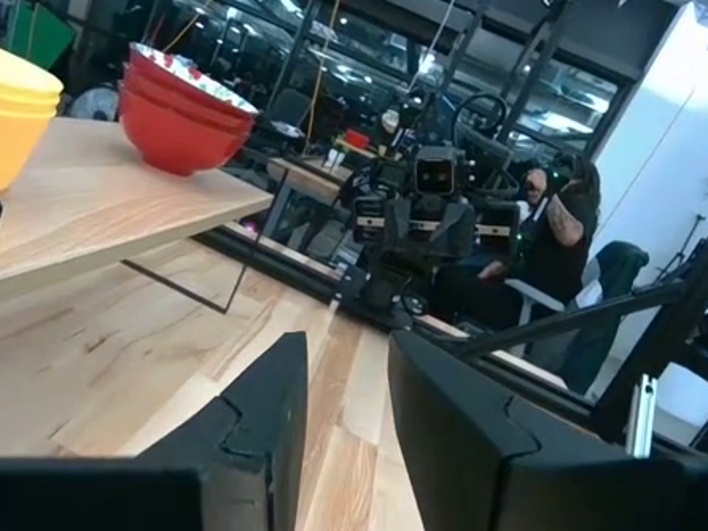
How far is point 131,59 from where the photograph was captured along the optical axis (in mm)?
387

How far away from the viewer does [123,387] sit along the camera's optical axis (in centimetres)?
38.1

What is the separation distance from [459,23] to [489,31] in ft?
0.834

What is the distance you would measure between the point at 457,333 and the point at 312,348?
39.2 centimetres

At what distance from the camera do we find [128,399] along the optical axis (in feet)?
1.213

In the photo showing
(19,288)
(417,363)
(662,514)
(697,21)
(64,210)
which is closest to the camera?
(662,514)

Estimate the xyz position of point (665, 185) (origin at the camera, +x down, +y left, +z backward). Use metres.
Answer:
(-0.644, -2.484, -4.349)

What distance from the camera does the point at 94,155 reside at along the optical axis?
15.12 inches

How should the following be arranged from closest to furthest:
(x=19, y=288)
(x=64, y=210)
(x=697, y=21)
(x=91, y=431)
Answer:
(x=19, y=288)
(x=64, y=210)
(x=91, y=431)
(x=697, y=21)

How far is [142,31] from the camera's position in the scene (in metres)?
4.390

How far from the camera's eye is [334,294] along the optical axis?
75.2 cm

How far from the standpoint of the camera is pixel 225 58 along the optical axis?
4467 millimetres

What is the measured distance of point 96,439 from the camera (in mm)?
322

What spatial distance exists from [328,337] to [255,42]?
14.297ft

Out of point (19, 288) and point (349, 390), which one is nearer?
point (19, 288)

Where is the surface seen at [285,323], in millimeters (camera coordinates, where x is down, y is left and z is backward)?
(72, 85, -631)

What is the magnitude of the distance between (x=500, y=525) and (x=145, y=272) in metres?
0.587

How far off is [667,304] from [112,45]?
4971 millimetres

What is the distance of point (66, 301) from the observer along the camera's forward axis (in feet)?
1.481

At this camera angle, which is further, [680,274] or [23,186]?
[680,274]

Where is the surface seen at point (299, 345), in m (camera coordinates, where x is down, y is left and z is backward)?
(0.015, 0.010, -0.096)

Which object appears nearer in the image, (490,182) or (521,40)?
(490,182)

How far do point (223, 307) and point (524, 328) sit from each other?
41.7 cm
